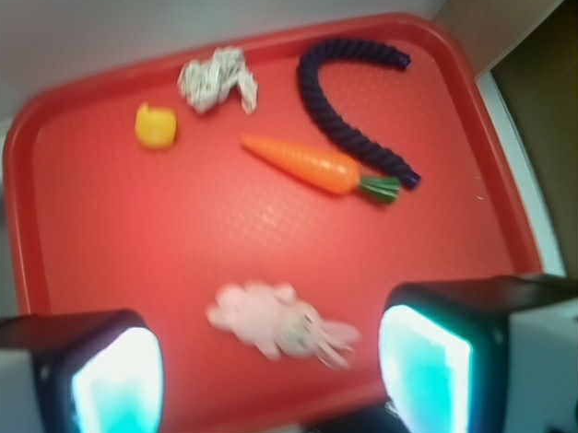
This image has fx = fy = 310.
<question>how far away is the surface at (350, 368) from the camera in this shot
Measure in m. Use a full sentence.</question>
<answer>Looking through the camera, the surface at (350, 368) is about 0.226 meters away.</answer>
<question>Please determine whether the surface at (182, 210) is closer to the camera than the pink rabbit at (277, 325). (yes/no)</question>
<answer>no</answer>
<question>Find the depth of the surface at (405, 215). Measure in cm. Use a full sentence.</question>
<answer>The estimated depth of the surface at (405, 215) from the camera is 25.2 centimeters.</answer>
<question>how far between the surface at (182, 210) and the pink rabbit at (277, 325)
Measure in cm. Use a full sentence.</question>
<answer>A string stretched from the surface at (182, 210) to the pink rabbit at (277, 325) would measure 11.6 centimeters.</answer>
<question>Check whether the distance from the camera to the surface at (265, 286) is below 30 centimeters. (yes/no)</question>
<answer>yes</answer>
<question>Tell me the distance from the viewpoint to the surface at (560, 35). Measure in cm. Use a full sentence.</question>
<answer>The surface at (560, 35) lies at roughly 21.4 centimeters from the camera.</answer>
